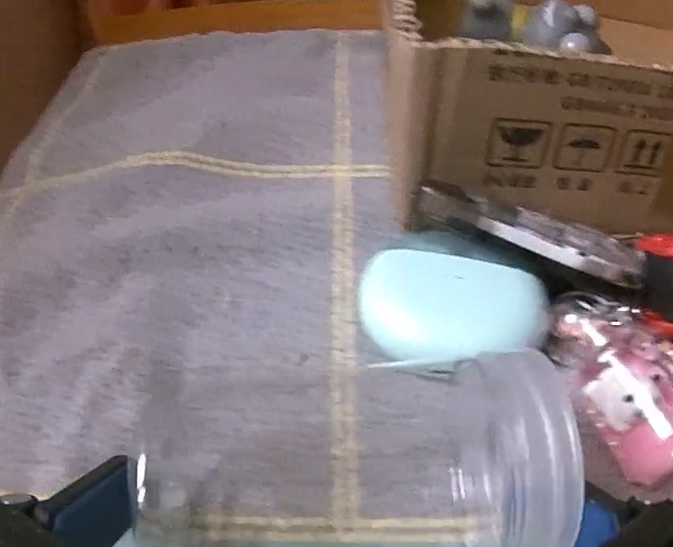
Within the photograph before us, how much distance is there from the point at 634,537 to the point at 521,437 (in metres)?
0.04

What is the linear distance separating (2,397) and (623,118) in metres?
0.22

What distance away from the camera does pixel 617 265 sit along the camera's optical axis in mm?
171

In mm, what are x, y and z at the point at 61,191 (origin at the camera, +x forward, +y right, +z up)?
(236, -120, 38)

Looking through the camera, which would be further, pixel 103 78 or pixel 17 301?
pixel 103 78

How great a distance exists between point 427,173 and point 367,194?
0.141 feet

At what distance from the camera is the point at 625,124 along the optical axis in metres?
0.18

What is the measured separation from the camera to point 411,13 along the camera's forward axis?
17.9 cm

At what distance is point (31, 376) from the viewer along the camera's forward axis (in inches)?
6.63

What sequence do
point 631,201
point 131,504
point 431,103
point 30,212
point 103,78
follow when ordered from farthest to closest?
point 103,78 > point 30,212 > point 631,201 > point 431,103 > point 131,504

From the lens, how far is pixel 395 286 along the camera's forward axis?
176mm

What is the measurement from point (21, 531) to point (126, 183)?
18.0 centimetres

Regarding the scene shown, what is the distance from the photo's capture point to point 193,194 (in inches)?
9.03

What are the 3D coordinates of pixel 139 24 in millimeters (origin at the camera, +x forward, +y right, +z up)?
(378, -140, 181)

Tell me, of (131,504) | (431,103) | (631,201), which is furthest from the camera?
(631,201)

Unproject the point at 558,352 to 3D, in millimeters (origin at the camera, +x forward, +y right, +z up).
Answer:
(169, 68, -23)

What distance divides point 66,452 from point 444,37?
291 millimetres

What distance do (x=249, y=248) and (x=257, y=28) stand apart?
0.690 feet

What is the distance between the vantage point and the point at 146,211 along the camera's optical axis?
223mm

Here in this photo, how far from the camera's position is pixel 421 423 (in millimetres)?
164

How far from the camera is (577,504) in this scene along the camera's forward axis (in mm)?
102

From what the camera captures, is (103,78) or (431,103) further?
(103,78)

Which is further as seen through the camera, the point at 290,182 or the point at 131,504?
the point at 290,182
